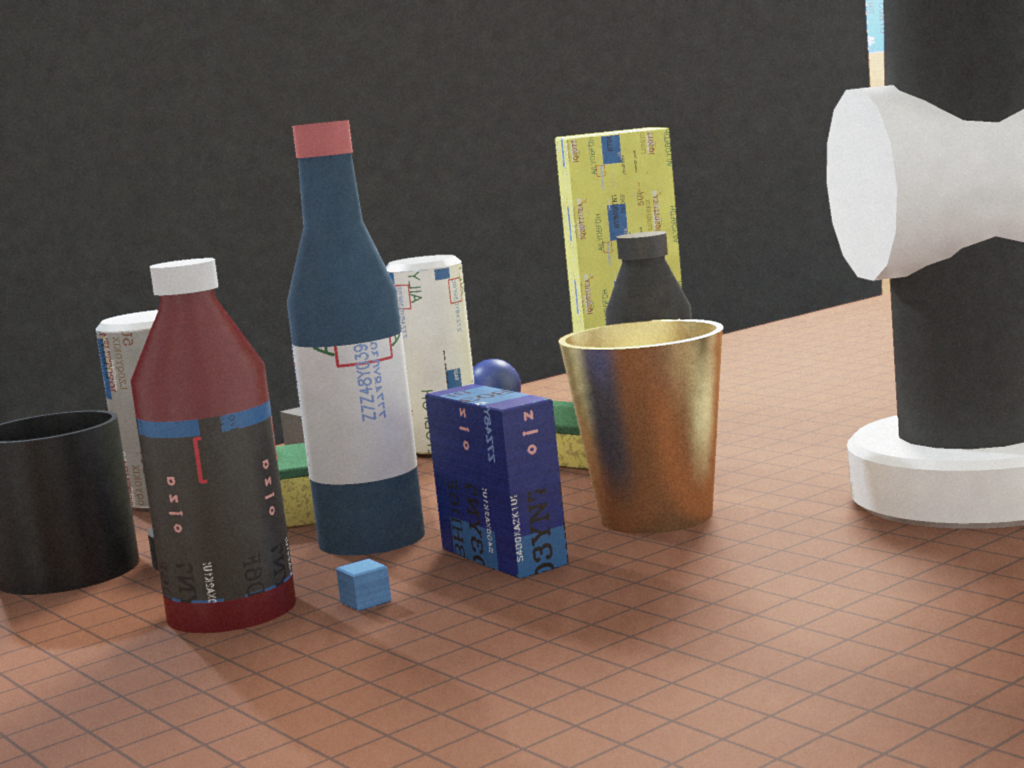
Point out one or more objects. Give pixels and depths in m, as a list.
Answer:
- box [498, 478]: 0.726 m
- bottle [349, 362]: 0.777 m

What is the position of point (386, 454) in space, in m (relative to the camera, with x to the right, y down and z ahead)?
(-0.068, 0.038, 0.791)

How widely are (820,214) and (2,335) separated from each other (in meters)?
1.103

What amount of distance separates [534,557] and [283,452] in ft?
0.769

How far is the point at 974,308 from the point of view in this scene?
0.735m

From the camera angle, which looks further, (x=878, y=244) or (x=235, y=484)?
(x=878, y=244)

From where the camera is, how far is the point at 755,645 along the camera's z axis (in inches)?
23.99

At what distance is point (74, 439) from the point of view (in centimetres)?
77.9

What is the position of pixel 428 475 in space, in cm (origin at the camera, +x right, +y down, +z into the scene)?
(-5.5, 6.0, 96.1)

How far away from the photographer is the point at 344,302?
77.2cm

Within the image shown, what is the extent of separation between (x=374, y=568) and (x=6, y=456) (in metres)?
0.216

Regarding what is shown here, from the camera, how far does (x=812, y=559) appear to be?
2.334ft

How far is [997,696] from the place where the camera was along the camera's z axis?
53.6 centimetres

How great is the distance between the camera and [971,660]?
571 mm

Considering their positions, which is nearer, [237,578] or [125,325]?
[237,578]

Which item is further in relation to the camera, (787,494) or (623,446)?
(787,494)

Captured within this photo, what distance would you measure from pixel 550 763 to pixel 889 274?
344mm

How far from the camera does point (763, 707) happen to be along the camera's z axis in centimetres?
54.8
